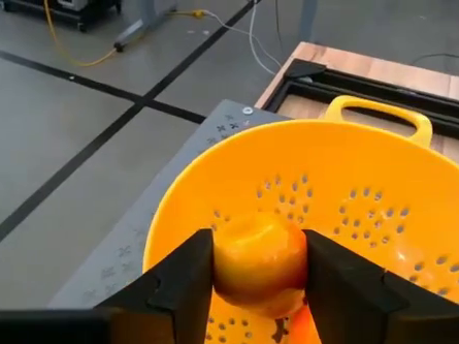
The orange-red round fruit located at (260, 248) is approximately 24 millimetres in width.
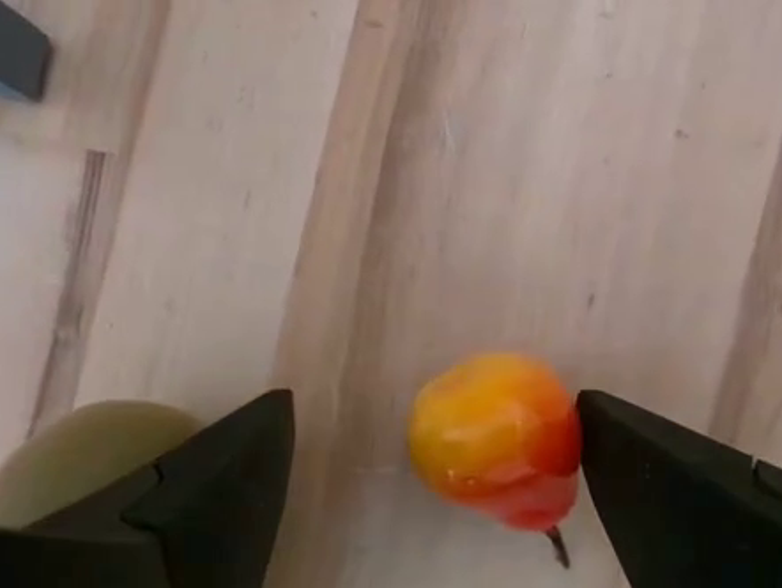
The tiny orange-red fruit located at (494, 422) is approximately 30 millimetres in width.
